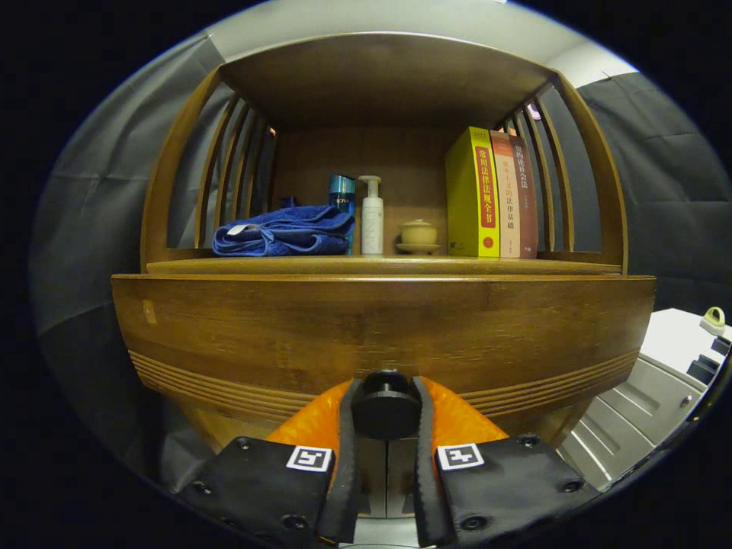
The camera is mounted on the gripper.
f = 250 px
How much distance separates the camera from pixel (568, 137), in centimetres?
Approximately 76.5 centimetres.
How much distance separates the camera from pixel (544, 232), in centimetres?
Approximately 33.6 centimetres.
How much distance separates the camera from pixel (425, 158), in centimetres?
Approximately 51.6 centimetres.
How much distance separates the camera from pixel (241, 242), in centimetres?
Approximately 29.8 centimetres.
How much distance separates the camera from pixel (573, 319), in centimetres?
Approximately 14.7 centimetres.
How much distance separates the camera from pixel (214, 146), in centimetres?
Approximately 29.4 centimetres.
